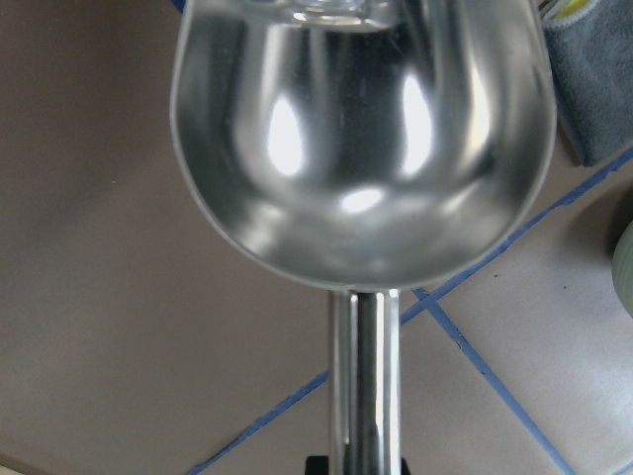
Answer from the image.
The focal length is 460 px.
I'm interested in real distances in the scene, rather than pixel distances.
**Question:** Length of the straight line joining pixel (617,374) and pixel (452,332)? Round it.
**Answer:** 21 cm

**Question:** Length of the straight line joining pixel (82,376) and pixel (245,365)? Round it.
**Answer:** 12 cm

**Question:** Length of the straight line joining pixel (481,105) and pixel (490,418)? Round it.
**Answer:** 41 cm

**Question:** How much farther into the scene does pixel (490,418) lie than pixel (481,105)? Round it.
**Answer:** 32 cm

**Question:** Identify whichever of pixel (518,67) and pixel (617,374) lies farther from the camera.
**Answer:** Pixel (617,374)

**Question:** In this picture, how far from the camera is pixel (245,365)? Round it.
**Answer:** 37 cm

**Question:** How far is pixel (452,332) from where the picture was taken? Round it.
**Answer:** 40 cm

